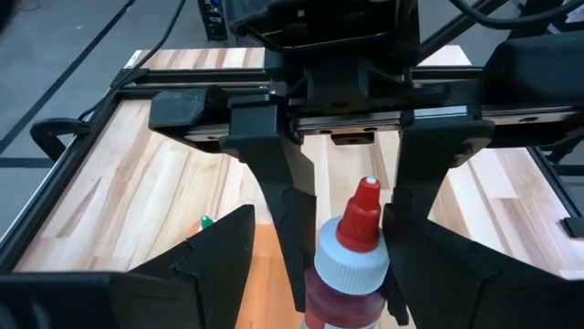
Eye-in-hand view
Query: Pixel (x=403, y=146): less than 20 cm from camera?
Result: Yes.
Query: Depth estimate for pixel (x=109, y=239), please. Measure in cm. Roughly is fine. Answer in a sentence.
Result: The depth of pixel (x=109, y=239) is 39 cm.
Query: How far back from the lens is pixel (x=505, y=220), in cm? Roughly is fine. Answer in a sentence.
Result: Pixel (x=505, y=220) sits 39 cm from the camera.
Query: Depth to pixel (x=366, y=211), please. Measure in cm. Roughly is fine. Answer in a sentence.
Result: In this image, the depth of pixel (x=366, y=211) is roughly 10 cm.
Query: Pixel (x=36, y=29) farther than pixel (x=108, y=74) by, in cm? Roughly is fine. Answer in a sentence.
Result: Relative to pixel (x=108, y=74), pixel (x=36, y=29) is further back by 48 cm.
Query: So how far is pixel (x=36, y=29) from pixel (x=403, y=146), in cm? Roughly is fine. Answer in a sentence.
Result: distance from pixel (x=36, y=29) to pixel (x=403, y=146) is roughly 374 cm
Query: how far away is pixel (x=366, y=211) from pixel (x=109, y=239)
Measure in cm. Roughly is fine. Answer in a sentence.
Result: The actual distance between pixel (x=109, y=239) and pixel (x=366, y=211) is close to 41 cm.
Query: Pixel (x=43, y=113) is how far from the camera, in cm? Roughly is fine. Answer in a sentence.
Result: Seen from the camera, pixel (x=43, y=113) lies at a depth of 193 cm.
